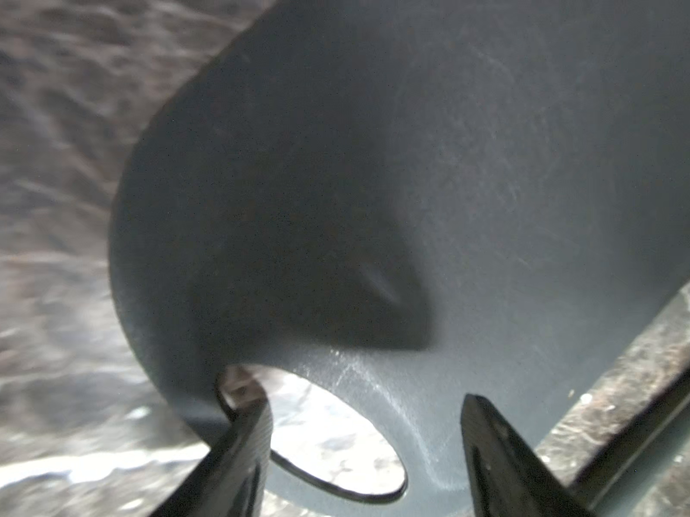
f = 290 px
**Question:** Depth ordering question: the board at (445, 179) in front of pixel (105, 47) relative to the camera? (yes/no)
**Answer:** no

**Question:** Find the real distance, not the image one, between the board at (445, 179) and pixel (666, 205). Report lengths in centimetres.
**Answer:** About 11.9cm apart.

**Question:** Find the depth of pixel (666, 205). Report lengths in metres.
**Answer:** Around 0.123m.

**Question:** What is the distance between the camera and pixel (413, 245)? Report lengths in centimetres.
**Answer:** Depth: 9.3cm.

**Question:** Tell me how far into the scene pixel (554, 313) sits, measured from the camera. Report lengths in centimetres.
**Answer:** 12.3cm.

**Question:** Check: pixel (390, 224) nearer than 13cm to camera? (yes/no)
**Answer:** yes

